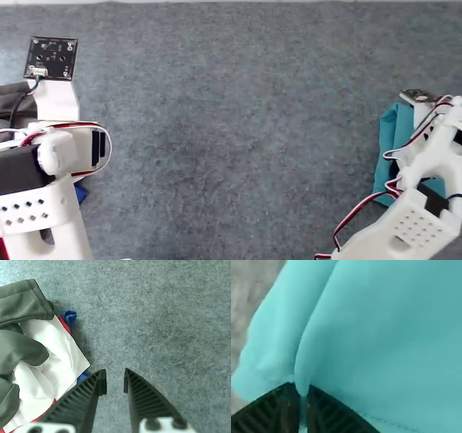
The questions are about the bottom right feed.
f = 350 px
Operator: Camera-to-teal shirt @ [420, 306] range?
1: 8 cm
2: 6 cm
3: 17 cm
4: 12 cm
Robot: 4
Operator: Please report the distance between the lens and the surface at [266, 336].
1: 6 cm
2: 3 cm
3: 13 cm
4: 1 cm
Robot: 3
Operator: Estimate the distance between the camera and the surface at [300, 385].
1: 6 cm
2: 13 cm
3: 1 cm
4: 3 cm
Robot: 2
Operator: Give the depth of the surface at [347, 372] relative to the camera.
1: 53 cm
2: 13 cm
3: 7 cm
4: 27 cm
Robot: 2
